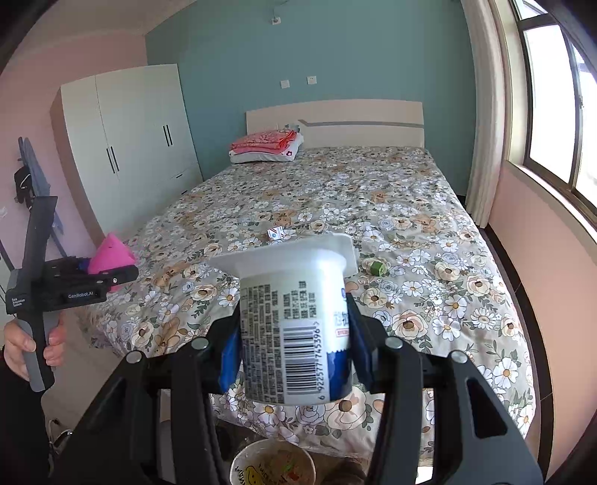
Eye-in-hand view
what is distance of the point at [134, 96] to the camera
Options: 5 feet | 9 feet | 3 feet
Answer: 5 feet
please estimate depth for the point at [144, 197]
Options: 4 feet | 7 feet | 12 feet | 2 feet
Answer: 7 feet
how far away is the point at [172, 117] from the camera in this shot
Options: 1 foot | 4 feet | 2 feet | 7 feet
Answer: 7 feet
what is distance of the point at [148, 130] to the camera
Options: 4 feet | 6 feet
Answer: 6 feet
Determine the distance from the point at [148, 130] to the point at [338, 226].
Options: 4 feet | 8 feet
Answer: 8 feet
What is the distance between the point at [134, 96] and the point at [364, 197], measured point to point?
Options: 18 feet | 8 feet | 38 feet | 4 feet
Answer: 8 feet
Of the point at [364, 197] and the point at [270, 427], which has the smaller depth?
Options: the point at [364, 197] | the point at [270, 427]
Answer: the point at [270, 427]
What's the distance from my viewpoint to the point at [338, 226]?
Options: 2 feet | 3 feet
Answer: 3 feet
